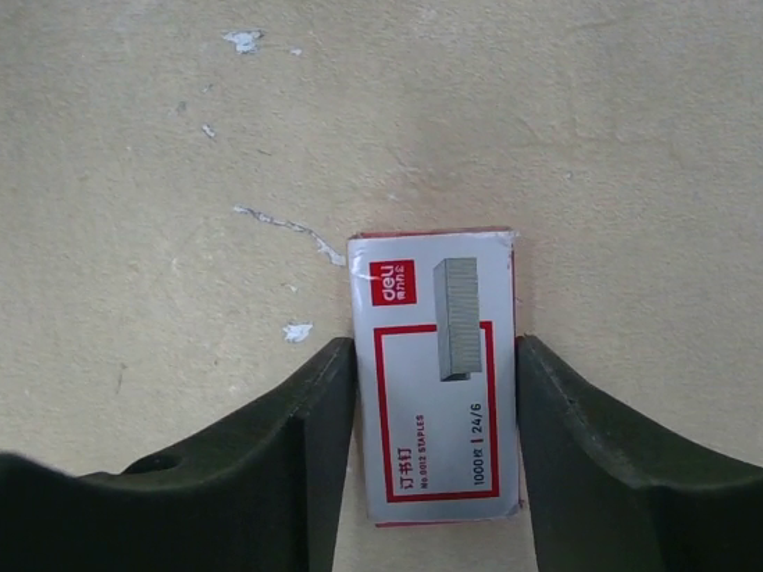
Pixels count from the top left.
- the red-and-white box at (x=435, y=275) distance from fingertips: 2.3 cm
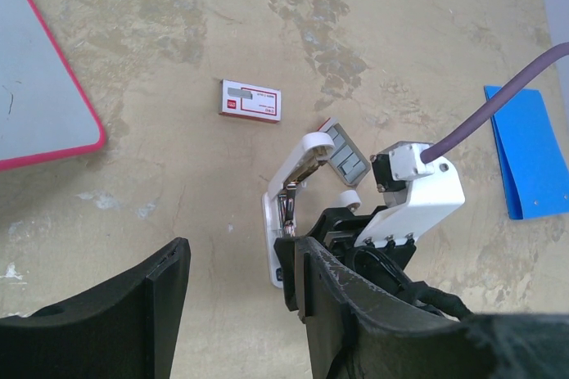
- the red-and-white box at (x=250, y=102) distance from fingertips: 26.3 cm
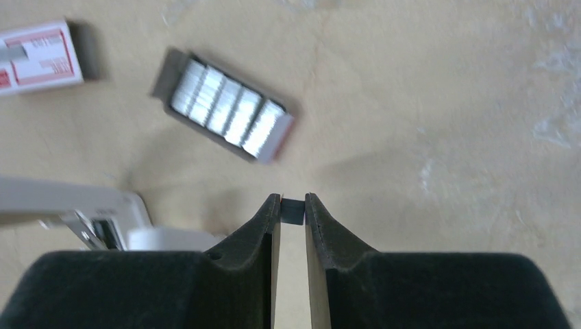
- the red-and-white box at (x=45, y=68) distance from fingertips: 18.2 cm
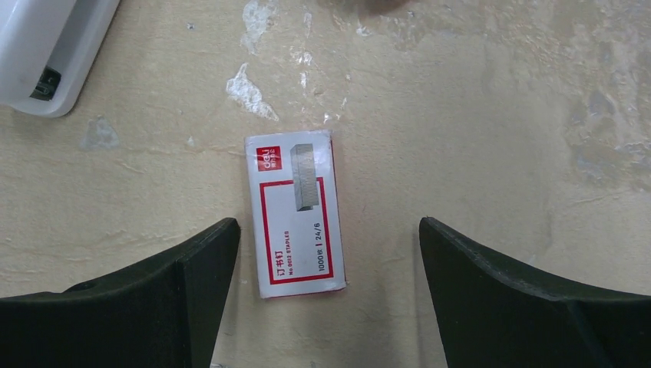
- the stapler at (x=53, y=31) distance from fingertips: 13.2 cm
